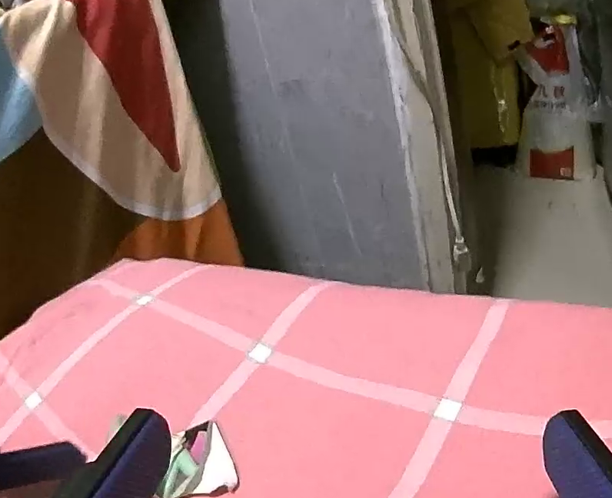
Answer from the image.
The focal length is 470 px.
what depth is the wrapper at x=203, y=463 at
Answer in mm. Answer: 191 mm
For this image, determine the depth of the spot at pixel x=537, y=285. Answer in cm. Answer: 96.3 cm
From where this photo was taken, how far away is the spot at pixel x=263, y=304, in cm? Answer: 28.1 cm
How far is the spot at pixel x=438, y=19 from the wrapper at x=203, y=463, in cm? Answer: 56.4 cm
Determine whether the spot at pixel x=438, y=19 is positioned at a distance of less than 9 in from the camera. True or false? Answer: False
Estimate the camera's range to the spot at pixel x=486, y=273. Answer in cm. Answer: 105.2 cm
